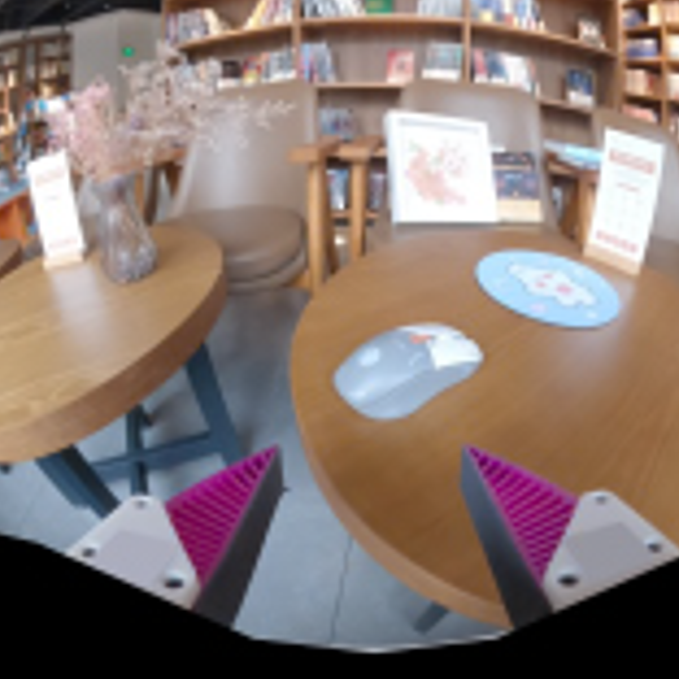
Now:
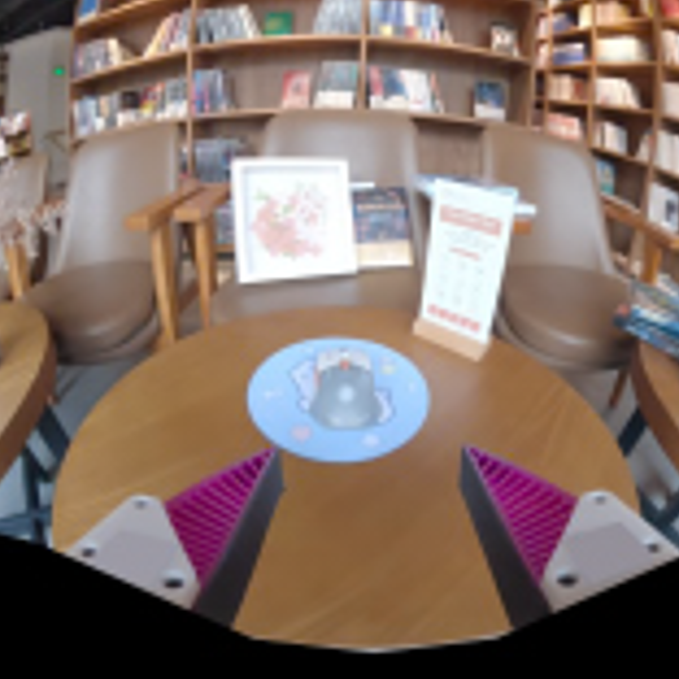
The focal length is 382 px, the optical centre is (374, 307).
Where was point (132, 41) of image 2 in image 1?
[228, 14]
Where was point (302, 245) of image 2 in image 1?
[450, 194]
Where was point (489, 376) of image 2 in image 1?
[645, 287]
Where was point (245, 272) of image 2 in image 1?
[401, 212]
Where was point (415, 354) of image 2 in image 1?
[594, 267]
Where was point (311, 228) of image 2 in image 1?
[456, 179]
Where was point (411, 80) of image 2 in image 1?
[511, 63]
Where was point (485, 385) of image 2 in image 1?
[647, 291]
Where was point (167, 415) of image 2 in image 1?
[408, 294]
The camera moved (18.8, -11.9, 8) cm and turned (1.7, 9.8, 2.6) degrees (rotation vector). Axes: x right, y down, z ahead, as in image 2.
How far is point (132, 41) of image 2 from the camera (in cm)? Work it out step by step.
Same point in image 1: (228, 14)
Lens distortion: too large to triangulate
Estimated depth ≈ 144.0 cm
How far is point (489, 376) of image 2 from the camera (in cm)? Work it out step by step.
Same point in image 1: (645, 287)
Lens distortion: too large to triangulate
Estimated depth ≈ 45.6 cm
